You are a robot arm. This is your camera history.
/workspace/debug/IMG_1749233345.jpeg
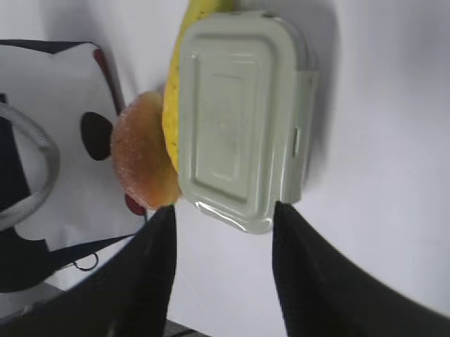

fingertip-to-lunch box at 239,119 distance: 4.8 inches
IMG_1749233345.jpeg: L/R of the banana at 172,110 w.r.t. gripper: left
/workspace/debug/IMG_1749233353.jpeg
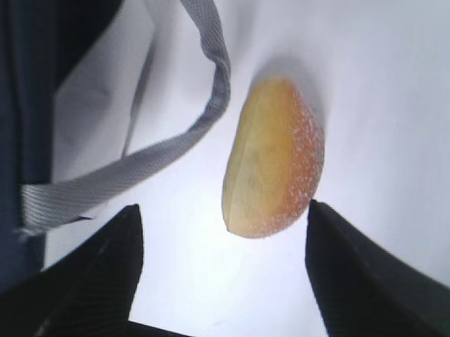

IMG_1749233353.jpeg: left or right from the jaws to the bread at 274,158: right
